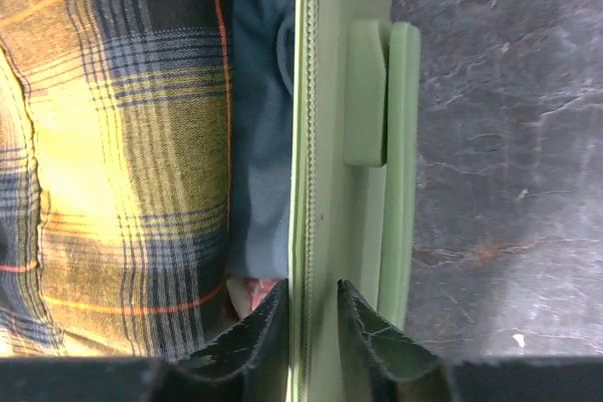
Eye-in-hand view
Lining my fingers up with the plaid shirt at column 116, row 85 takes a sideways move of 6.1cm left.
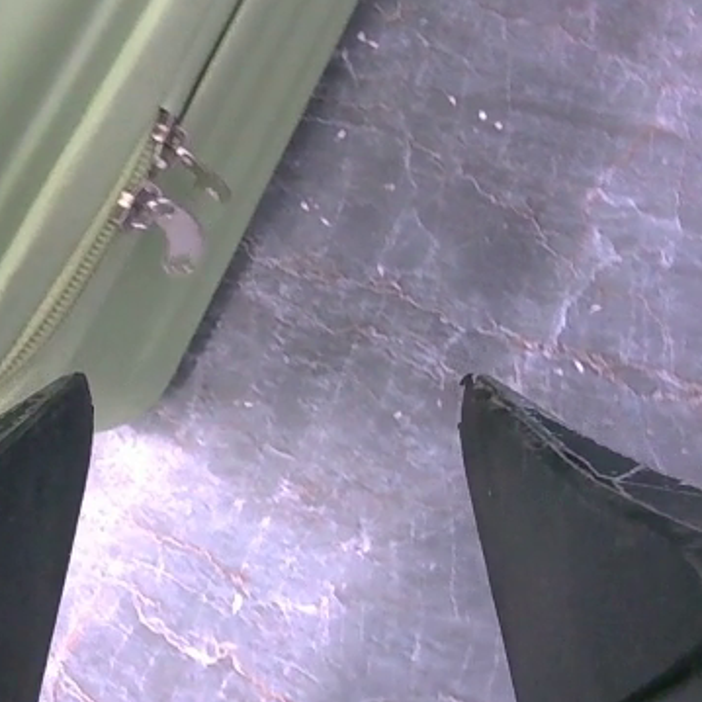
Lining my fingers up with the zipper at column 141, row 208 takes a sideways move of 3.2cm left.
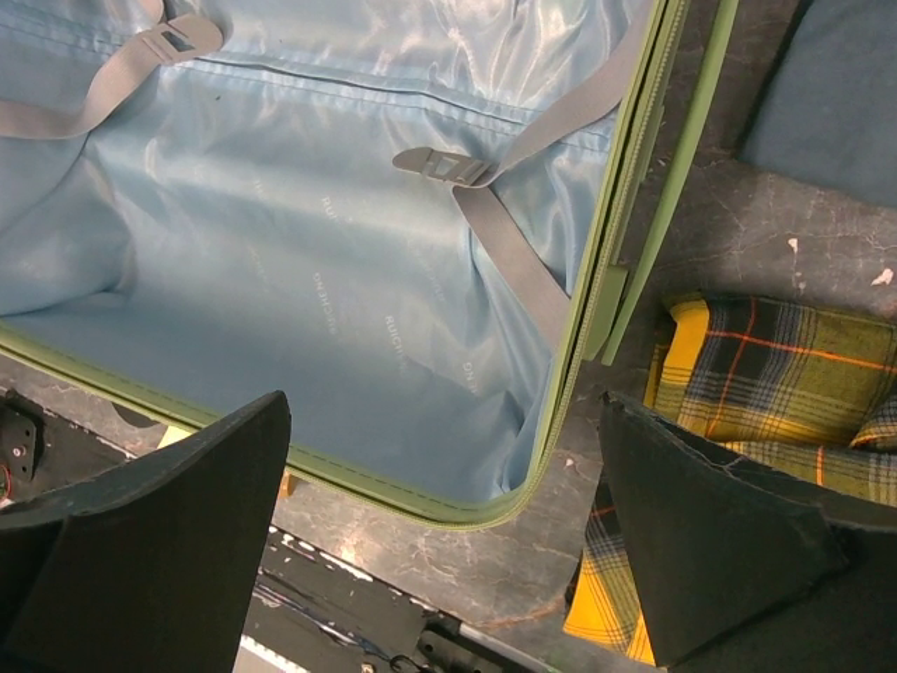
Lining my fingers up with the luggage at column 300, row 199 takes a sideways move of 9.7cm left.
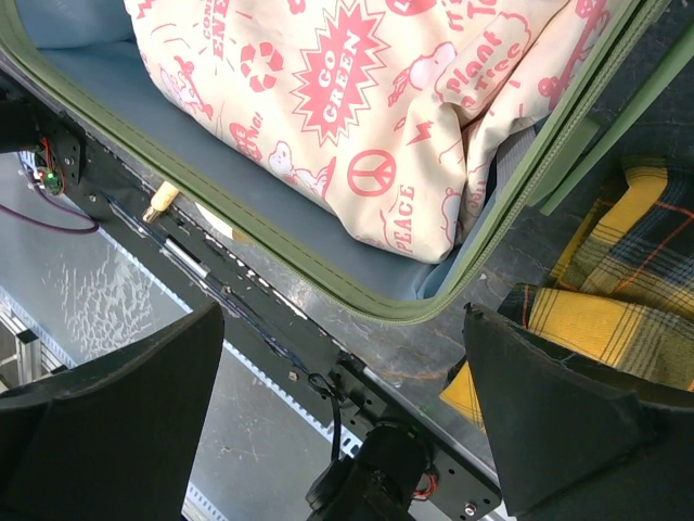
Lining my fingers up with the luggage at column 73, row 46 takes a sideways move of 23.2cm left.
